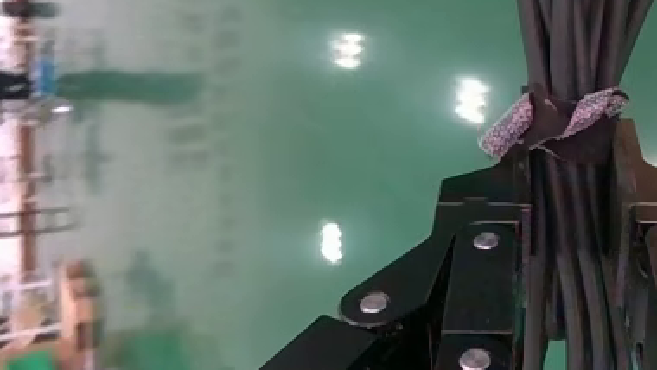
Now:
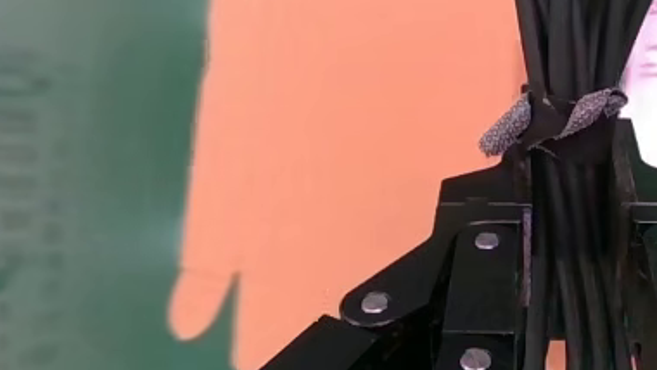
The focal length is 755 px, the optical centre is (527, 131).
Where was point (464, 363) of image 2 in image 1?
on the gripper
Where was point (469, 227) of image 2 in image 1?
on the gripper
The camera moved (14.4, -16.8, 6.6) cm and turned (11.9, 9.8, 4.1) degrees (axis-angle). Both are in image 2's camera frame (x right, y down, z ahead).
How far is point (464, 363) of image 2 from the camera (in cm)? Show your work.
In image 1: it moves with the camera, so can't triangulate
Depth ≈ 9.4 cm
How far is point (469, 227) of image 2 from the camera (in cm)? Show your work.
In image 1: it moves with the camera, so can't triangulate
Depth ≈ 12.6 cm
